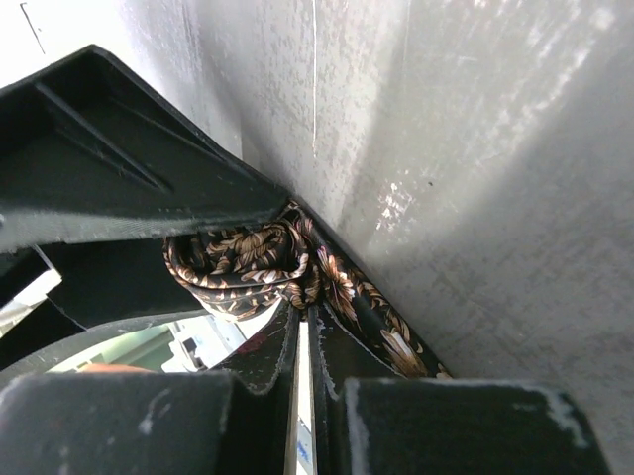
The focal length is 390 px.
The depth offset of the spot at (502, 323) relative to the spot at (522, 80) is 2.5 cm.
Seen from the camera, of the spot at (169, 191) and the spot at (347, 108) the further one is the spot at (169, 191).
The spot at (254, 108) has a depth from the camera of 12.1 cm.
The spot at (354, 87) lies at roughly 8.1 cm from the camera.
Seen from the camera, the spot at (448, 136) lies at a depth of 6.7 cm.
